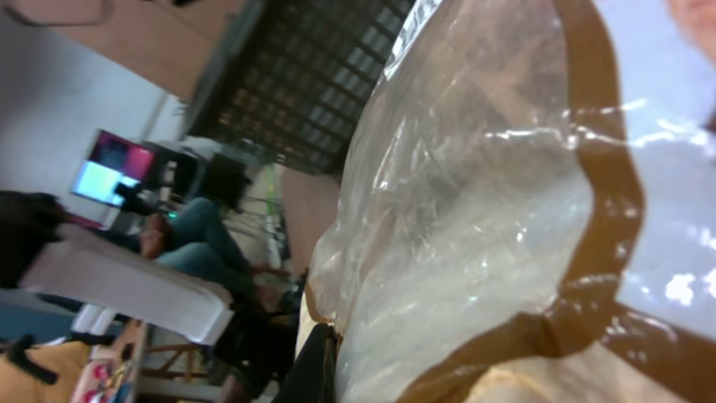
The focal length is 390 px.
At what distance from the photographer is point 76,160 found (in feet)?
10.145

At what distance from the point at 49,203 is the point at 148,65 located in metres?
0.639

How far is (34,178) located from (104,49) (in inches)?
115.73

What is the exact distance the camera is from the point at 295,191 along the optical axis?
2.873 feet

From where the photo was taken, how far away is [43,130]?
2.968 m

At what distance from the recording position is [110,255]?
1.270 ft

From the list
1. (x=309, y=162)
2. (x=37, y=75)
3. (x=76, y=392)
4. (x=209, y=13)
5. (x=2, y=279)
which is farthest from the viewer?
(x=37, y=75)

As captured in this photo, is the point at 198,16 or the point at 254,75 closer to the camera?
the point at 254,75

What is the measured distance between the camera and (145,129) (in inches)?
127.83

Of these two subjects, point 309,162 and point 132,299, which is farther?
point 309,162

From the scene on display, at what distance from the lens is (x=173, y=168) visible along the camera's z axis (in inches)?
124.96

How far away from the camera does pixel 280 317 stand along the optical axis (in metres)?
0.506

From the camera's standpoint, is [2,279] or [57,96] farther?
[57,96]

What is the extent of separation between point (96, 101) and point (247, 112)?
3200 millimetres

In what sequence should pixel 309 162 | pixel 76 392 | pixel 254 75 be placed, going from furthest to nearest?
pixel 76 392
pixel 309 162
pixel 254 75

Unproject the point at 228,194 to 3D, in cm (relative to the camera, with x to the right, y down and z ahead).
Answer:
(-115.5, -5.7, 342.0)

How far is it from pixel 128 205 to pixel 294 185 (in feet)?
7.700

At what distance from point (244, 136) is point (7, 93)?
11.014 ft

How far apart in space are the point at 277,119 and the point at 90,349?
1.844m

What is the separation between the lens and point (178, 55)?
0.905 meters

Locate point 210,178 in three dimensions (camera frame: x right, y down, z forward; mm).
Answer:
(-1284, -200, 3342)

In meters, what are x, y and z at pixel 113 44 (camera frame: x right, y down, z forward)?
(-0.544, -0.349, 0.849)

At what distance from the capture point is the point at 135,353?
4.977 feet
